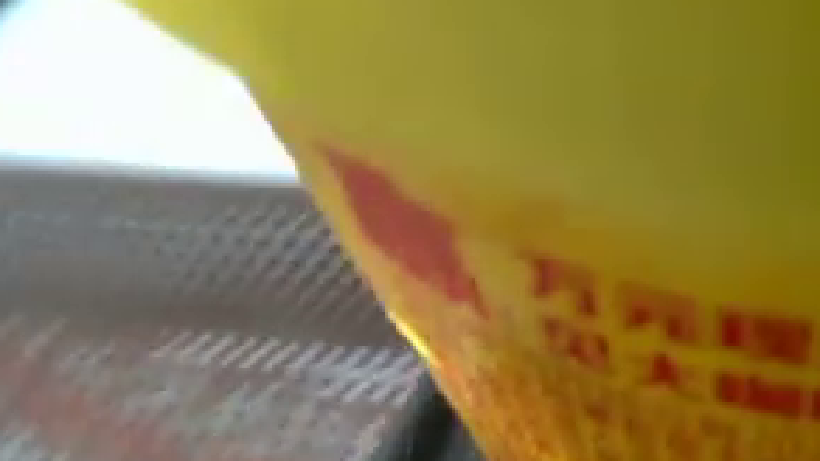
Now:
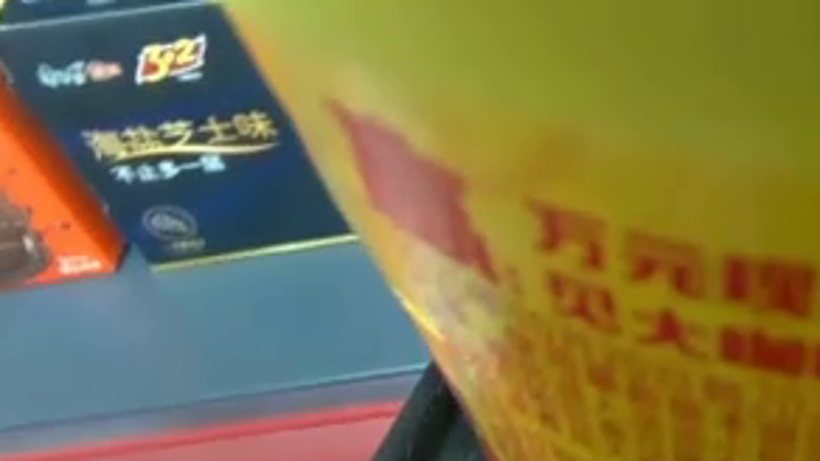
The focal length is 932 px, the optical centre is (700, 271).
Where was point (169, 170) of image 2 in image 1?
out of view
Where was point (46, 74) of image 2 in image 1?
out of view
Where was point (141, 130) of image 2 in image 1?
out of view
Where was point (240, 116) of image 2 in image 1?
out of view
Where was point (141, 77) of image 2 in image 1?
out of view
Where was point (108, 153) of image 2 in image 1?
out of view
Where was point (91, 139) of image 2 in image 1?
out of view
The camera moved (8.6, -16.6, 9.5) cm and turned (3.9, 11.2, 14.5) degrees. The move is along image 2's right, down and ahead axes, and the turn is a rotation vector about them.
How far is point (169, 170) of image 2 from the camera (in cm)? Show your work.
Match in image 1: out of view, so can't triangulate
Depth by eye ≈ 30.2 cm
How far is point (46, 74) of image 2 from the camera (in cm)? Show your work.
Match in image 1: out of view, so can't triangulate
Depth by eye ≈ 27.2 cm
